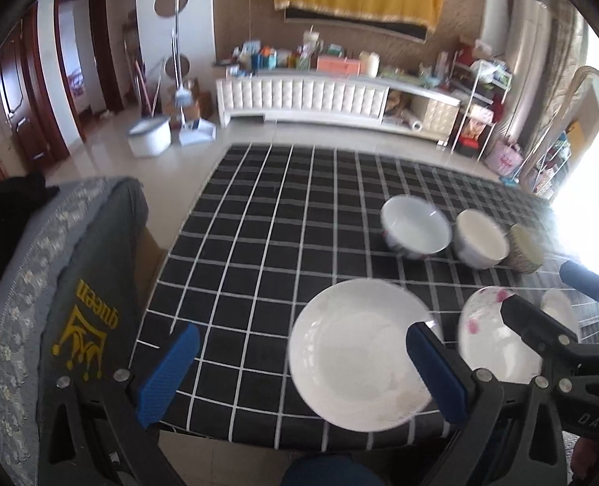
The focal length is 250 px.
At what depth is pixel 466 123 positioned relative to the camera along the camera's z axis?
1.341 m

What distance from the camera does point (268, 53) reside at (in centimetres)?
117.7

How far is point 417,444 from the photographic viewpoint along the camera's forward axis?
183mm

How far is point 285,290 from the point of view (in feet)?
1.025

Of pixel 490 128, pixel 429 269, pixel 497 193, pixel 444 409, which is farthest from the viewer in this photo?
pixel 490 128

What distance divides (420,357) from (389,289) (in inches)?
7.82

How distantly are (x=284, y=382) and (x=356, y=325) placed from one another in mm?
106

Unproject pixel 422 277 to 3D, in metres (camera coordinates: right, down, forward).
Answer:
(0.183, 0.051, 0.330)

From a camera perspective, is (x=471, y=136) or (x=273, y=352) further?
(x=471, y=136)

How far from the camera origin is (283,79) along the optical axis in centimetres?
127.8

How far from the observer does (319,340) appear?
25.4cm

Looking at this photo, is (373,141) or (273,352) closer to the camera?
(273,352)

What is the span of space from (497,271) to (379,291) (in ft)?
0.909

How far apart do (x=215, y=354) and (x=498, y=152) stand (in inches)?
85.10

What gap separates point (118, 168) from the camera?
1.256 meters

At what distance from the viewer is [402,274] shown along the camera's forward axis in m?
0.333

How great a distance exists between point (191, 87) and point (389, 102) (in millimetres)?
1443

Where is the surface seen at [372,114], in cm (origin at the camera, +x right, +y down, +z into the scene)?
(49.5, -88.9, 145.9)

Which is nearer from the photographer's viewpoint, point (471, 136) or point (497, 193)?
point (497, 193)

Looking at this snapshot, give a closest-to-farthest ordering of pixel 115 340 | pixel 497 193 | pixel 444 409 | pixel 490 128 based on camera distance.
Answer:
1. pixel 444 409
2. pixel 115 340
3. pixel 497 193
4. pixel 490 128

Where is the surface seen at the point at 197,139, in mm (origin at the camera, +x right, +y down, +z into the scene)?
(-661, -679, 1394)

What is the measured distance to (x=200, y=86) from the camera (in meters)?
1.557

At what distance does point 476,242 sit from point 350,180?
27.1 cm
